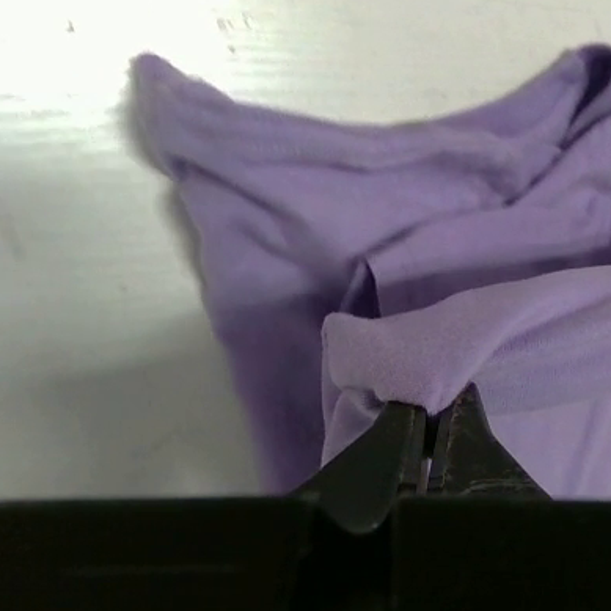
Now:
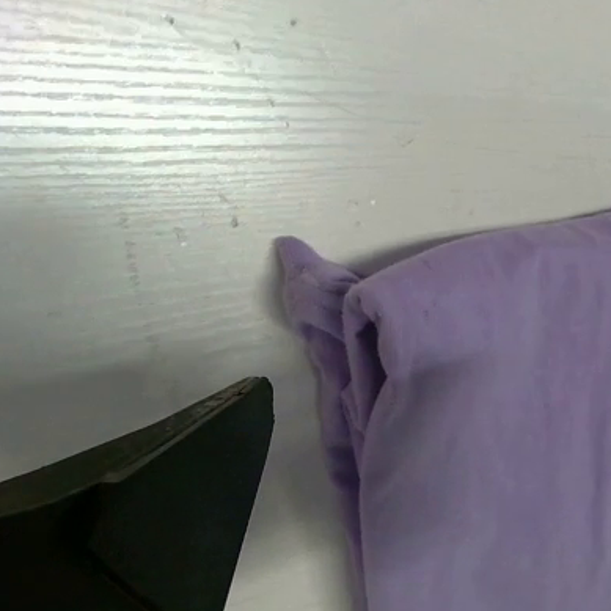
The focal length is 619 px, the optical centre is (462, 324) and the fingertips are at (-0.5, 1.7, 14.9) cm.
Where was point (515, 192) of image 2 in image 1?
[431, 33]
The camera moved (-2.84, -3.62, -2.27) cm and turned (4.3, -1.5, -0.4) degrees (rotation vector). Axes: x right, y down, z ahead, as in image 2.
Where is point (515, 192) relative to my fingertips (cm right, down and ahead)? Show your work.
Match in image 1: (431, 33)
Lens distortion: small
With the camera's turn undone = (431, 33) rotated by (-4.3, 1.5, 0.4) degrees = (450, 88)
Parallax in y = 88 − 192 = -104 px
Pixels from centre = 88 − 324 = -236 px
Depth = (focal length × move down − pixels from centre × move ahead) / parallax = (619 × (-3.62) − (-236) × (-2.27)) / (-104) = (-2240.78 − 535.72) / (-104) = -2776.5 / (-104) = 26.7 cm
Right of the camera = (x − centre x) × depth / focal length = (515 − 462) × 26.7 / 619 = 2.3 cm
Down from the camera = (y − centre y) × depth / focal length = (192 − 324) × 26.7 / 619 = -5.7 cm
From the fingertips = (right, down, depth) − fingertips = (2.3, -5.7, 26.7) − (-0.5, 1.7, 14.9) = (2.8, -7.4, 11.8) cm
Between the fingers? no
